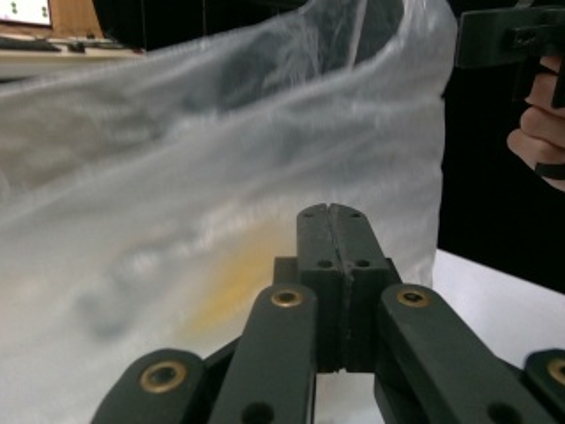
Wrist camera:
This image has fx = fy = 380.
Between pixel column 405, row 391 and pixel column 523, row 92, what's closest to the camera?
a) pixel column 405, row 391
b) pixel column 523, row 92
a
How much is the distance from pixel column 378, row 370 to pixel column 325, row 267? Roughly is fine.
2 cm
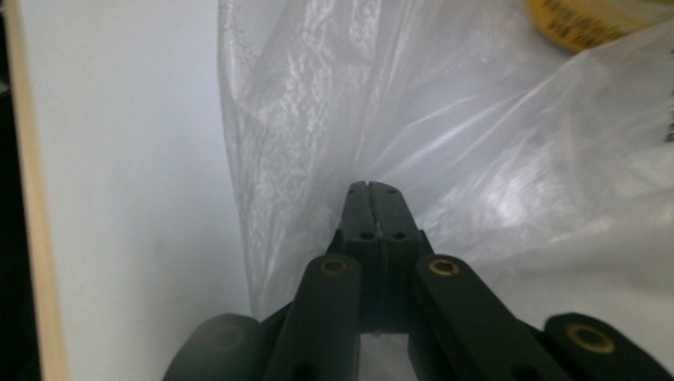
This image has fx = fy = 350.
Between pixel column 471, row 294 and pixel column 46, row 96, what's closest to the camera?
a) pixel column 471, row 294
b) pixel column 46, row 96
a
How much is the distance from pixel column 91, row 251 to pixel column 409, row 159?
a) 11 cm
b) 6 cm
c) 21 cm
a
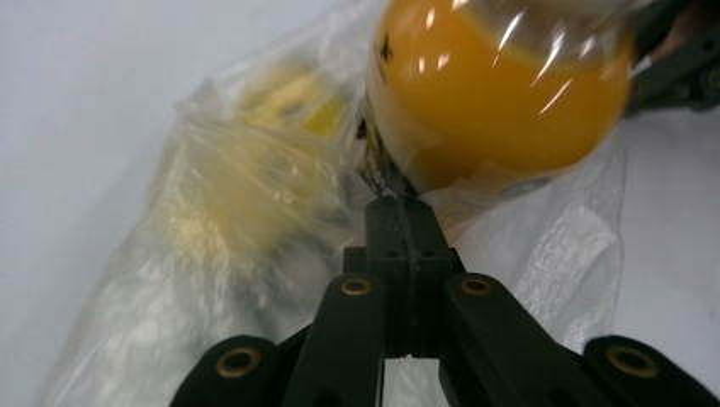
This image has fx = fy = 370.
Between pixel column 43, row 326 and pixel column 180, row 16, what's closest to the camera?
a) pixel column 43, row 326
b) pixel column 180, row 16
a
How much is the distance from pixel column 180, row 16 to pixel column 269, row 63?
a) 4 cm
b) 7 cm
b
